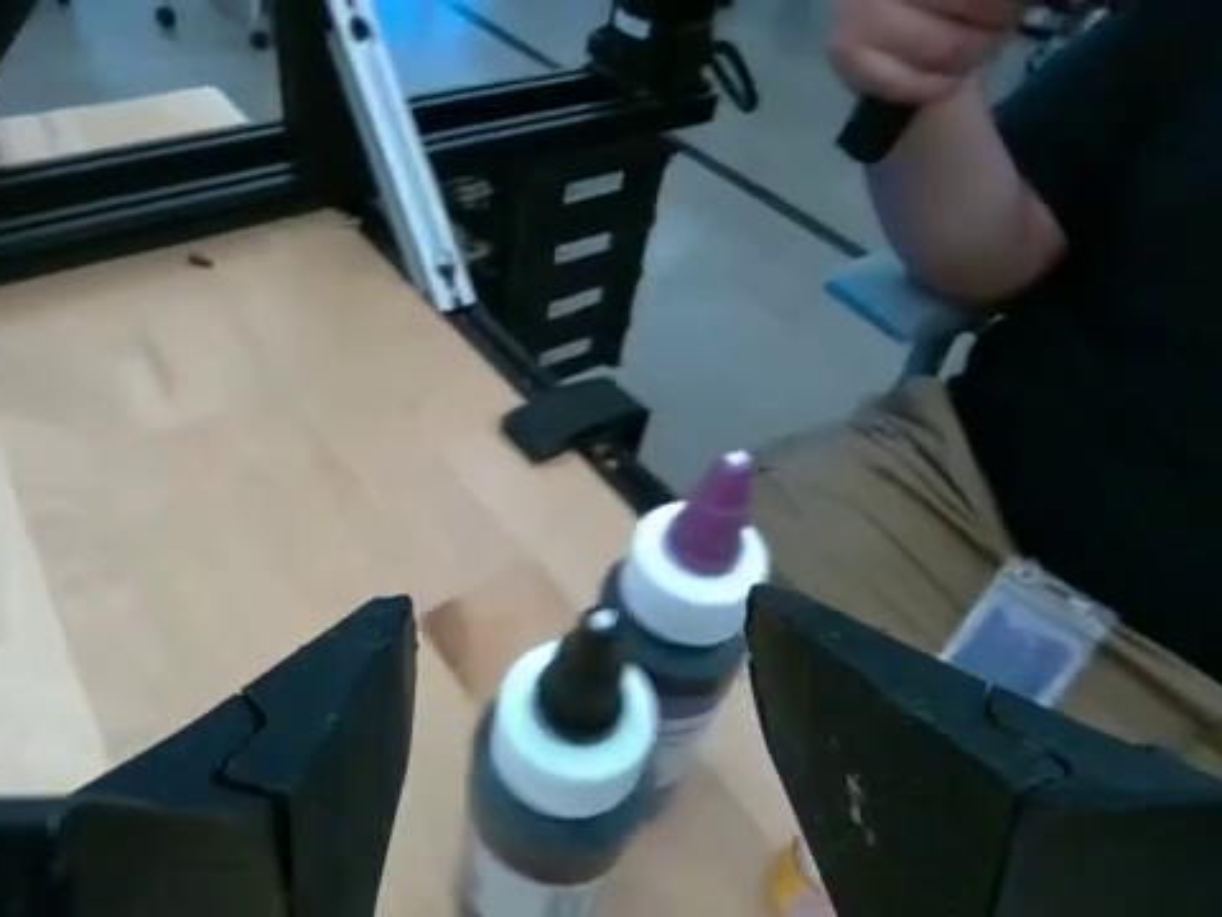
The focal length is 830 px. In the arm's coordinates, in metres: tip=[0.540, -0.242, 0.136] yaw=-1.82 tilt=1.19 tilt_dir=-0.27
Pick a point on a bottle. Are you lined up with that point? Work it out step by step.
Bottle: at (558, 788)
Spot straight below the gripper: (550, 739)
Offset right in the picture ≈ 0.001 m
Offset up in the picture ≈ -0.006 m
Picture right, in the arm's axes = (cos(yaw), sin(yaw)) = (cos(-1.82), sin(-1.82)) = (-0.247, -0.969)
Picture up, in the arm's axes = (-sin(yaw), cos(yaw)) = (0.969, -0.247)
Move = offset right · picture right + offset up · picture up = 0.001 · (-0.247, -0.969) + (-0.006) · (0.969, -0.247) = (-0.006, 0.001) m
Target = tip + move = (0.540, -0.242) + (-0.006, 0.001) = (0.534, -0.241) m
Distance to move = √((-0.006)² + 0.001²) = 0.006 m
Lined up (within 0.02 m)? 0.006 < 0.02, so yes
